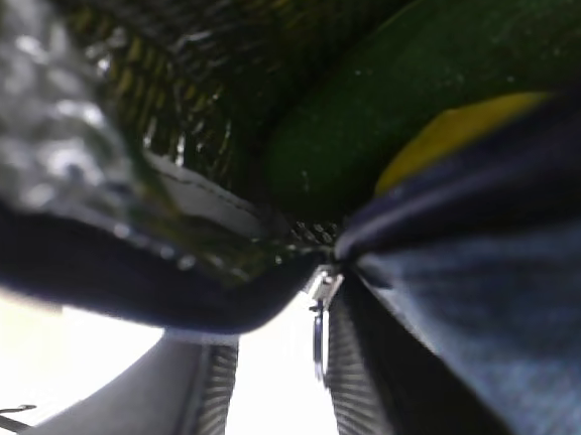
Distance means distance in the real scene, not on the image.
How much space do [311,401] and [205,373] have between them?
13.3 centimetres

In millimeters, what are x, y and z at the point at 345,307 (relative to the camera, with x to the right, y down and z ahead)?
(11, 17, 96)

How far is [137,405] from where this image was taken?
0.07 meters

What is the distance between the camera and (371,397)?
0.07m

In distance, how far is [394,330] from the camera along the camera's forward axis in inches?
3.47

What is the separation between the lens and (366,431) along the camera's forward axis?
7.6cm

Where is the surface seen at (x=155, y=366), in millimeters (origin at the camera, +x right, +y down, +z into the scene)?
(-21, 23, 77)

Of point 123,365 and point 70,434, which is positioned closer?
point 70,434

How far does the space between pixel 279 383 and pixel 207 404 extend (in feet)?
0.44

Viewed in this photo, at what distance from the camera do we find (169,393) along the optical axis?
0.07 metres

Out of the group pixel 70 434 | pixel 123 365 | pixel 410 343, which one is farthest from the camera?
pixel 123 365

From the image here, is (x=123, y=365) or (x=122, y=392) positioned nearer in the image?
(x=122, y=392)

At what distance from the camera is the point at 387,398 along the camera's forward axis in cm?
6.9

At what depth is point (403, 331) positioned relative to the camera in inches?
3.47

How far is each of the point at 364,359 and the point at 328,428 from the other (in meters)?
0.13

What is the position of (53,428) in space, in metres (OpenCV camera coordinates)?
(-0.029, 0.026, 0.061)

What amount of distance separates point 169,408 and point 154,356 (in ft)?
0.05

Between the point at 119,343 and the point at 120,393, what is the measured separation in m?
0.18

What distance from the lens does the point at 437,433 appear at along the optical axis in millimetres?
60

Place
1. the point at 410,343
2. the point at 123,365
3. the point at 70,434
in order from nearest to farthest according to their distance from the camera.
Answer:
the point at 70,434, the point at 410,343, the point at 123,365

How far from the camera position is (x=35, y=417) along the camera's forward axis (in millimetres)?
248

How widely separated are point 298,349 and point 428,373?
139 millimetres
